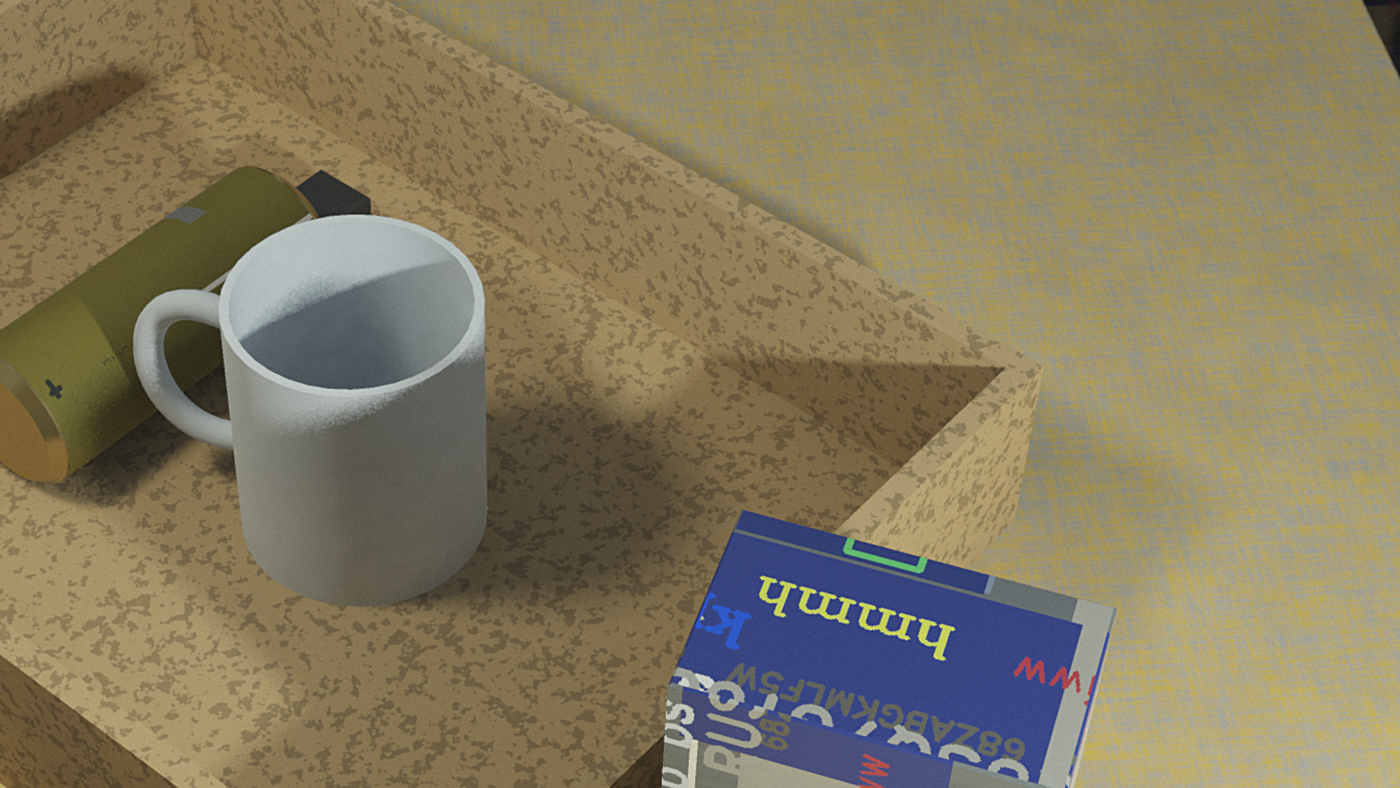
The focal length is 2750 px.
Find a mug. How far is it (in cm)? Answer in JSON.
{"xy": [338, 455], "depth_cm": 85.4}
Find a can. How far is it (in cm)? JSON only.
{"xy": [94, 319], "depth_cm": 92.1}
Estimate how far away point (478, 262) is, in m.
1.02
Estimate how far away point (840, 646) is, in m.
0.69
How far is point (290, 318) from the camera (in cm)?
91.1
